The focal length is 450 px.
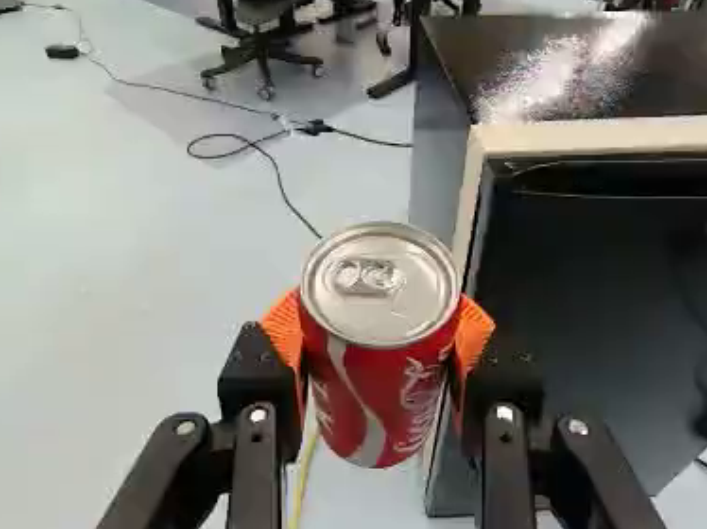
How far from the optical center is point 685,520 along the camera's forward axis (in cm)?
88.4

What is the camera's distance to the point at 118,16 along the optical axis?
3.313 metres

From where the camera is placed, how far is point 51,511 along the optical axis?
930mm

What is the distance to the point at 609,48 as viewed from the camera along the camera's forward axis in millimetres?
538

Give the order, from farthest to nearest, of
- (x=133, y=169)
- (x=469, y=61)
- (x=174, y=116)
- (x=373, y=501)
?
(x=174, y=116) → (x=133, y=169) → (x=373, y=501) → (x=469, y=61)

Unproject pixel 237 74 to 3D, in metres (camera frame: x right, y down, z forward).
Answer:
(-0.645, -1.060, 2.485)

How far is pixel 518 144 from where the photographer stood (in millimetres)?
383

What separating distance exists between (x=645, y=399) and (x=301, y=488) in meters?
0.653

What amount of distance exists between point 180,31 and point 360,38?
48.76 inches

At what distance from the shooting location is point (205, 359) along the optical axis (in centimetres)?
116.5

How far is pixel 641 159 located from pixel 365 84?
2193 mm

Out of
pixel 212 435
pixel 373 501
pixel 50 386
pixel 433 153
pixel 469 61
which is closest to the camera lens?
pixel 212 435

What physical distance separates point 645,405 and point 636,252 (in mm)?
327

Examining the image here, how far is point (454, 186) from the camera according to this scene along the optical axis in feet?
1.613

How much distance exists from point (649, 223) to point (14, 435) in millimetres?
1264

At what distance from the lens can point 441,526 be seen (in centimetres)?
88.1

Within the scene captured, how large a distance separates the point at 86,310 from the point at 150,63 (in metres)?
1.920

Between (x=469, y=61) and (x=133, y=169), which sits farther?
(x=133, y=169)

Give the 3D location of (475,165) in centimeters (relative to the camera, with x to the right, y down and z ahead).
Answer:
(11.4, -9.3, 40.9)

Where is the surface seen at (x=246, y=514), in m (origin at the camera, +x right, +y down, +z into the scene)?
(-0.024, 0.056, 0.106)

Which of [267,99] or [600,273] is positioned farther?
[267,99]

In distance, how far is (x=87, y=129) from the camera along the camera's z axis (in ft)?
6.740

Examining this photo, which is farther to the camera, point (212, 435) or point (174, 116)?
point (174, 116)
